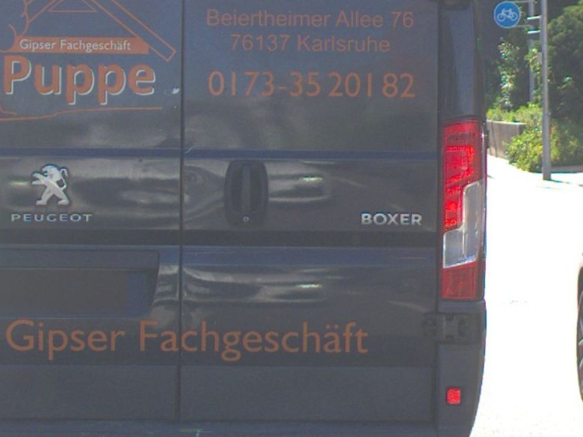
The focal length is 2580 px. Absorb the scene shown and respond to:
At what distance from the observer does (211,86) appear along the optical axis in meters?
8.23

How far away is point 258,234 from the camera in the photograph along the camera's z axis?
26.9 ft

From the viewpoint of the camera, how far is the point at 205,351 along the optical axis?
825 centimetres

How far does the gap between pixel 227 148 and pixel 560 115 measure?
47.6 metres

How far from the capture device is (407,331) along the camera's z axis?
8237 millimetres

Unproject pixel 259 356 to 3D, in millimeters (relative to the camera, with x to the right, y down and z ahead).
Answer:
(-100, 436, 8233)

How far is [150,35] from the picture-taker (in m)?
8.21

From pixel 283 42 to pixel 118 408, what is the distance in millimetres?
1274

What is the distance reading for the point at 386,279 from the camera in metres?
8.24

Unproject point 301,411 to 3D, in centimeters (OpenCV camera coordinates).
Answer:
(3, 61, 833)

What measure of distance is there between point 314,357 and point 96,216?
83 centimetres

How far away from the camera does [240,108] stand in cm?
830

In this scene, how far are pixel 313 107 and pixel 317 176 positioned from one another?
219mm

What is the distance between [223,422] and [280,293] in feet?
1.47

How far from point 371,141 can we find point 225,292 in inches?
26.3

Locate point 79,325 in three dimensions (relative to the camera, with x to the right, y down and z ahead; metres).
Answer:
(-0.67, 0.34, 8.21)

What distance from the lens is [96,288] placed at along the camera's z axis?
325 inches

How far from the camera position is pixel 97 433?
326 inches
